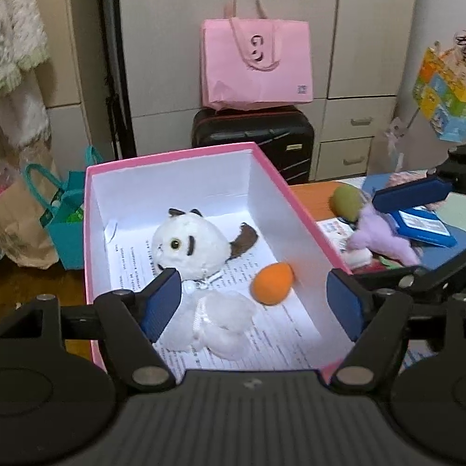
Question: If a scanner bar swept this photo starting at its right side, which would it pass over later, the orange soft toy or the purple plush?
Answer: The orange soft toy

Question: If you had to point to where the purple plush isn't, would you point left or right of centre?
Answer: Left

